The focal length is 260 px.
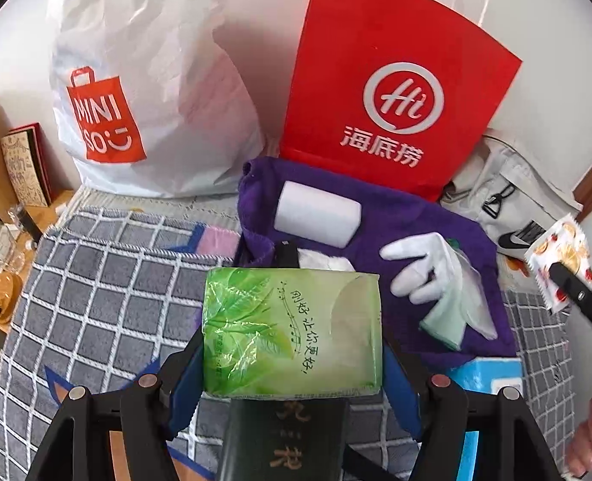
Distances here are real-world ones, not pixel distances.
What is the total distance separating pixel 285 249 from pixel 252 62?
0.841 ft

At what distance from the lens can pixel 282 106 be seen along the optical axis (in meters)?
0.326

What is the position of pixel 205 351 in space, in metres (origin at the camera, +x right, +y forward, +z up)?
(-0.035, 0.092, -0.043)

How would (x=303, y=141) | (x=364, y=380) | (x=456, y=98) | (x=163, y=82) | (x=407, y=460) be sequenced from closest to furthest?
1. (x=364, y=380)
2. (x=163, y=82)
3. (x=407, y=460)
4. (x=456, y=98)
5. (x=303, y=141)

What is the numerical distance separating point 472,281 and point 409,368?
25.9cm

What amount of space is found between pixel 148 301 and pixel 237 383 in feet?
0.562

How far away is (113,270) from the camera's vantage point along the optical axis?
0.725 ft

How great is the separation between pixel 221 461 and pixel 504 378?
262 mm

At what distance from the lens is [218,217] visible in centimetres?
28.5

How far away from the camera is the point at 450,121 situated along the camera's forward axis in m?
0.232

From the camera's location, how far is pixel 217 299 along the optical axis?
0.329 feet

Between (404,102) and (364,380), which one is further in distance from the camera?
(404,102)

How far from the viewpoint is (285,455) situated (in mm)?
119

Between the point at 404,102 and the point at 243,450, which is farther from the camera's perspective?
the point at 404,102

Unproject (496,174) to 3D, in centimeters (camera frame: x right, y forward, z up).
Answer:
(28.8, 29.1, 10.1)

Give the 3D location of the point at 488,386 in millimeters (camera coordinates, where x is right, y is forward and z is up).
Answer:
(182, 168, -132)

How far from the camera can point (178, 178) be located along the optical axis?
248 mm

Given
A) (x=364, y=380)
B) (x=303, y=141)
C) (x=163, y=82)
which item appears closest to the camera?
(x=364, y=380)

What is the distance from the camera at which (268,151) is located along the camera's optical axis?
0.325 m

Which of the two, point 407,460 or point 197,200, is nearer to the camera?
point 407,460

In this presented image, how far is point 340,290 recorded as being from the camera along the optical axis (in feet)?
0.340

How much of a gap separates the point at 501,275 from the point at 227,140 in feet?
1.475

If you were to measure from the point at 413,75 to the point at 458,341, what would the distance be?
28.2cm
